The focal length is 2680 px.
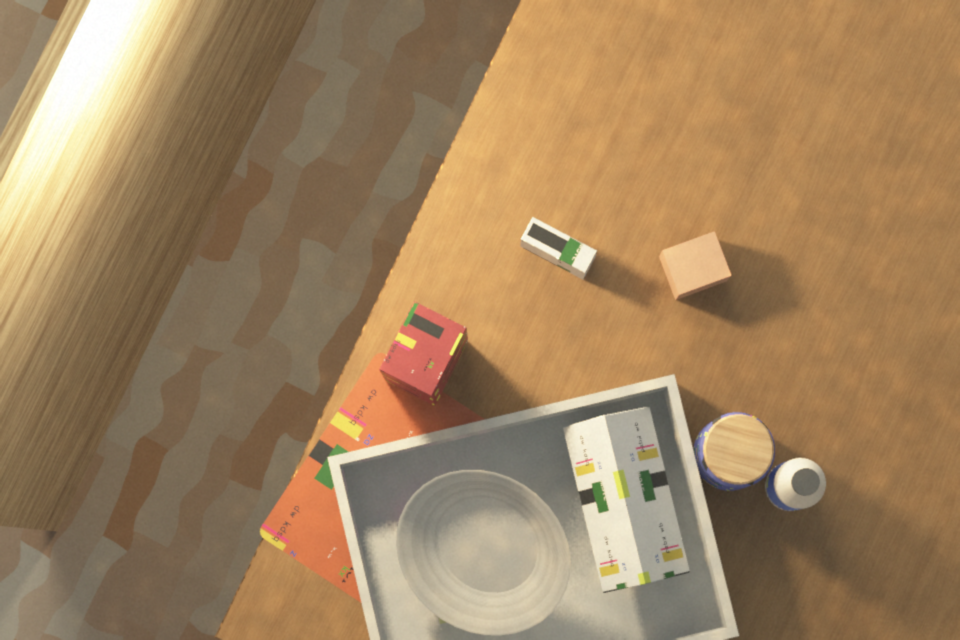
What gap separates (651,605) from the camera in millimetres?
3057

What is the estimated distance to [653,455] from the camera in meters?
3.012

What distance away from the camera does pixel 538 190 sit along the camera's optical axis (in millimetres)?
3106

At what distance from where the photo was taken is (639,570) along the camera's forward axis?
9.725ft

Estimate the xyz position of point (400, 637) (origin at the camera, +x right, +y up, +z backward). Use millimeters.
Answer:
(-91, -362, -3055)

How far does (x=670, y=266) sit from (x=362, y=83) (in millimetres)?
959

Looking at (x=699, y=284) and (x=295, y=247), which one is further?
(x=295, y=247)

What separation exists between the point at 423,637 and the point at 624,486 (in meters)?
0.298

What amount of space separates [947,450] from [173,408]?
1.229 metres

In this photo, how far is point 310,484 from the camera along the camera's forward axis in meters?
3.075

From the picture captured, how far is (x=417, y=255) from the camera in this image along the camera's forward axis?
3099mm

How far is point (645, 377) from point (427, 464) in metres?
0.270

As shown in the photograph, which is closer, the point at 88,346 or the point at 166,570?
the point at 88,346

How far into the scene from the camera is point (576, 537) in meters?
3.065

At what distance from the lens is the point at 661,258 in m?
3.078

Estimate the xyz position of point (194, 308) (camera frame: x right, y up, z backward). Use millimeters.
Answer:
(-409, 16, -3838)

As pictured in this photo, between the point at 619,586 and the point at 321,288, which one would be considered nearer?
the point at 619,586
